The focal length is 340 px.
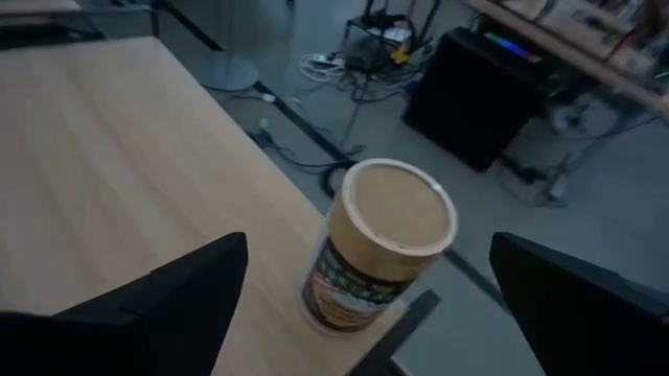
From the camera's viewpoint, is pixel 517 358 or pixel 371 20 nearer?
pixel 517 358

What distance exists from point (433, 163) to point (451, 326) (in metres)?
0.92

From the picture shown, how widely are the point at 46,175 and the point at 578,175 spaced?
273.3 centimetres

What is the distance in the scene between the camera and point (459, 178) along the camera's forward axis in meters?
1.88

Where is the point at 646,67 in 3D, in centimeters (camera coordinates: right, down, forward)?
(160.1, -63.5, 174.7)

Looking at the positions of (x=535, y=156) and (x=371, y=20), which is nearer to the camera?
(x=535, y=156)

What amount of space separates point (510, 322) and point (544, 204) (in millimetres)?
897

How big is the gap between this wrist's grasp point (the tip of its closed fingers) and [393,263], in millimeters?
44

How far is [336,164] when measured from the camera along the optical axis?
1.67 m

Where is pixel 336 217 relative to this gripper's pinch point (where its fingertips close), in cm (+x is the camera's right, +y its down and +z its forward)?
(-1.1, -0.5, 5.1)

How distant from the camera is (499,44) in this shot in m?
1.82

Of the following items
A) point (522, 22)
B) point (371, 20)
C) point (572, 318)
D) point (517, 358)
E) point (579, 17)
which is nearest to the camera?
point (572, 318)

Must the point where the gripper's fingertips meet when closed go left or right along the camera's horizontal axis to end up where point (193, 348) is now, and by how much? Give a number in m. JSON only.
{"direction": "left", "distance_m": 0.043}

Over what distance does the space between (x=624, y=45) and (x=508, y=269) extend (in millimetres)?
2444

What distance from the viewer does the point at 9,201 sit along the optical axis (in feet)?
0.73

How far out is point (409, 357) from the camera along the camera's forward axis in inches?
45.01

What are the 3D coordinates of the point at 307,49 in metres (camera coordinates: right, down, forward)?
(-0.210, -0.979, 2.366)

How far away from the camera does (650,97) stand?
151.4cm

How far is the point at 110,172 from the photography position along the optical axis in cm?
25.7

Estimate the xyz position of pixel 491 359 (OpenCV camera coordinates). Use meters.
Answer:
(0.558, 0.618, 1.221)

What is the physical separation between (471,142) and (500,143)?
0.15 m

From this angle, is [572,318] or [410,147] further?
[410,147]

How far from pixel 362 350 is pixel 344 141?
1.63m

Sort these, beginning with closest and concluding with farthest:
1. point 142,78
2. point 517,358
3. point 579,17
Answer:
1. point 142,78
2. point 517,358
3. point 579,17

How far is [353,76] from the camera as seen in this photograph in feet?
7.48

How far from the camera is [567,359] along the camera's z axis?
0.08 meters

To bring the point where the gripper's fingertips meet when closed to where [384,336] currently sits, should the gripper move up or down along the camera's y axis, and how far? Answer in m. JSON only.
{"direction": "down", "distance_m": 0.069}
